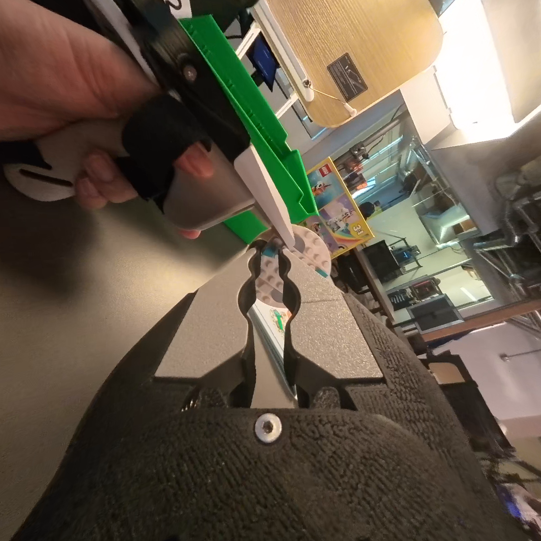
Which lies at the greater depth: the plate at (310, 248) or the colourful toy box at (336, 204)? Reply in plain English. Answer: It would be the colourful toy box.
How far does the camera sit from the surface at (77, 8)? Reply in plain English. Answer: Its depth is about 10.0 cm.
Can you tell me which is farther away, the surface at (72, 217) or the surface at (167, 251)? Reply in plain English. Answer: My answer is the surface at (167, 251).
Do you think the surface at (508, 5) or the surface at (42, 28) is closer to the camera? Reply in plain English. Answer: It looks like the surface at (42, 28) is nearer.
